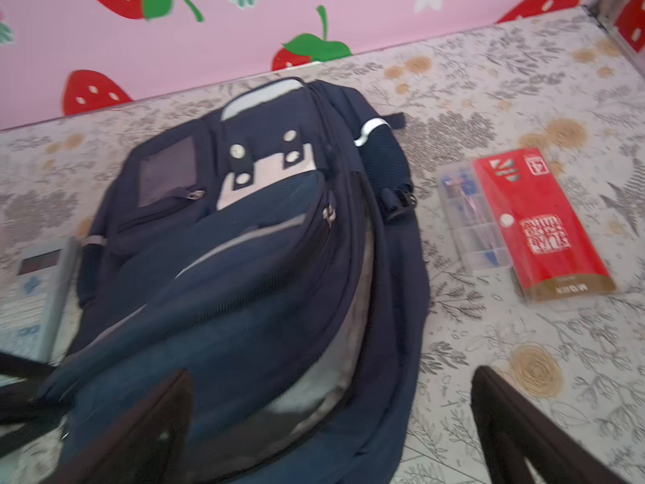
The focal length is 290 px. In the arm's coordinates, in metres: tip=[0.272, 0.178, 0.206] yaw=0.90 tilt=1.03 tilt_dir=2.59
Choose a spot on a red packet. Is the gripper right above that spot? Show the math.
Red packet: at (560, 266)
Spot straight below the gripper: (363, 397)
Error right in the image: about 0.190 m
Error up in the image: about 0.101 m
Image right, in the arm's axes = (cos(yaw), sin(yaw)) = (cos(0.90), sin(0.90)) = (0.622, 0.783)
Image up, in the arm's axes = (-sin(yaw), cos(yaw)) = (-0.783, 0.622)
Move = error right * image right + error up * image up = 0.190 * (0.622, 0.783) + 0.101 * (-0.783, 0.622) = (0.039, 0.212) m
Target = tip + move = (0.272, 0.178) + (0.039, 0.212) = (0.311, 0.390) m
Length of the move = sqrt(0.039^2 + 0.212^2) = 0.216 m
Lined up (within 0.02 m)? 0.216 >= 0.02, so no
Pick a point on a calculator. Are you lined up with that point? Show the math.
Calculator: at (29, 316)
Spot straight below the gripper: (363, 397)
Error right in the image: about -0.404 m
Error up in the image: about 0.087 m
Image right, in the arm's axes = (cos(yaw), sin(yaw)) = (cos(0.90), sin(0.90)) = (0.622, 0.783)
Image up, in the arm's axes = (-sin(yaw), cos(yaw)) = (-0.783, 0.622)
Move = error right * image right + error up * image up = -0.404 * (0.622, 0.783) + 0.087 * (-0.783, 0.622) = (-0.319, -0.262) m
Target = tip + move = (0.272, 0.178) + (-0.319, -0.262) = (-0.047, -0.084) m
Length of the move = sqrt((-0.319)^2 + (-0.262)^2) = 0.413 m
Lined up (within 0.02 m)? 0.413 >= 0.02, so no
